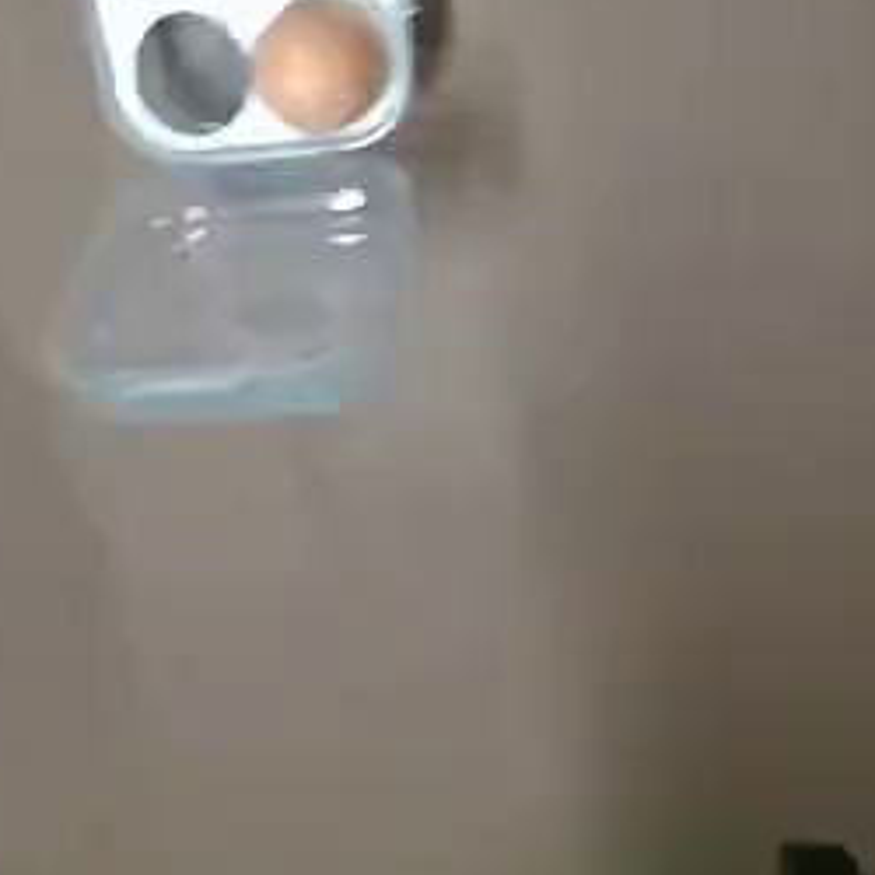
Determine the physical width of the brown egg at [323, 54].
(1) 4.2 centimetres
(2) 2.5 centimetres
(1) 4.2 centimetres
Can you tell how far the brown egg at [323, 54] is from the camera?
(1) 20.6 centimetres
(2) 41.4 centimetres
(2) 41.4 centimetres
